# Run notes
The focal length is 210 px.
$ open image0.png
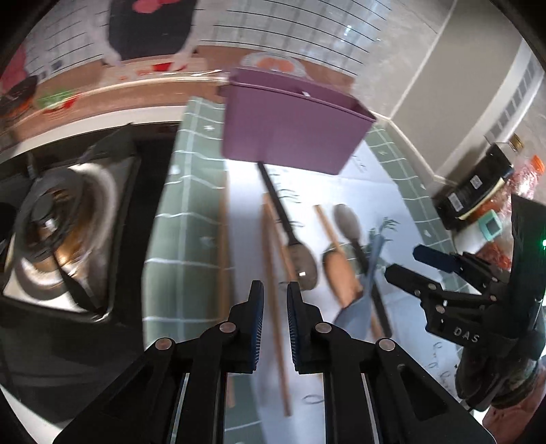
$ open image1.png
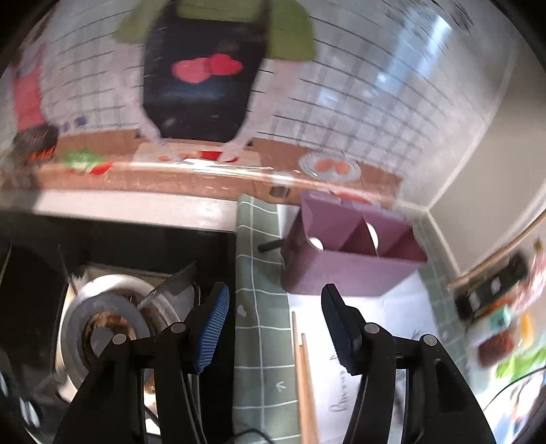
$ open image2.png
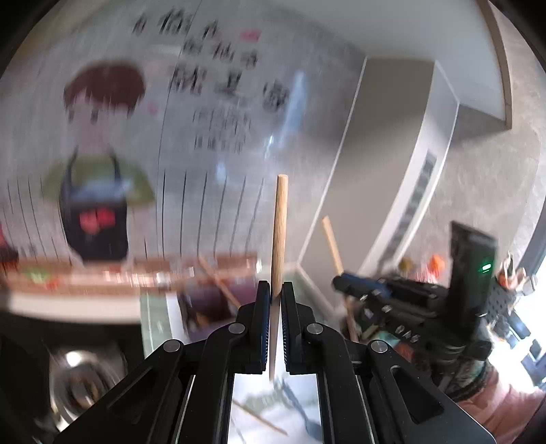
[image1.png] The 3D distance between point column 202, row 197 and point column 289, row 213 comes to 152 millimetres.
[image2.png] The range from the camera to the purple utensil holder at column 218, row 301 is 395 millimetres.
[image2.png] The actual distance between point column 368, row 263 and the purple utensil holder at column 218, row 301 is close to 336 millimetres.
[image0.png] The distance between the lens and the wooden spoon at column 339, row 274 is 200 millimetres.
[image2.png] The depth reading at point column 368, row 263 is 438 millimetres.
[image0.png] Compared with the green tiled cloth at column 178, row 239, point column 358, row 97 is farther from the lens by 195 millimetres.
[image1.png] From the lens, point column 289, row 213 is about 361 millimetres away.
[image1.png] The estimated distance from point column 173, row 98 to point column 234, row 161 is 135 millimetres.
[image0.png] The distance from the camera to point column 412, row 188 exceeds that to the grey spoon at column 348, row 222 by 88 millimetres.
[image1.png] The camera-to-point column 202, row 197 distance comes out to 339 millimetres.
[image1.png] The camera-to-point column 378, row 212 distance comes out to 264 millimetres.
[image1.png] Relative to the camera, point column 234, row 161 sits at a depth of 309 millimetres.
